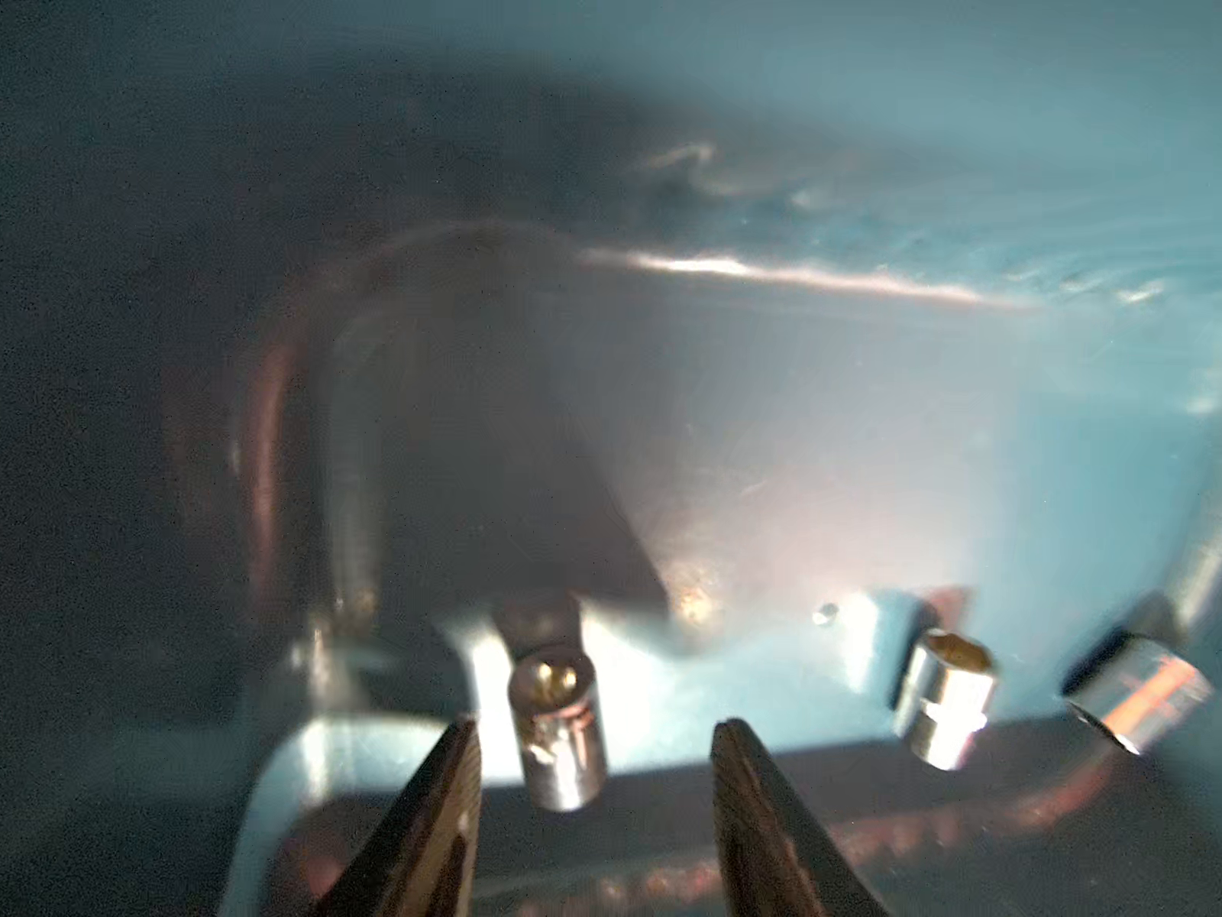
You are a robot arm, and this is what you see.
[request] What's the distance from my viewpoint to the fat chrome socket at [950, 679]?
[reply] The z-distance from the camera to the fat chrome socket at [950, 679] is 11.3 cm.
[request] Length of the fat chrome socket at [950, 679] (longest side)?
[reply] A ruler laid along the fat chrome socket at [950, 679] would read about 2.9 cm.
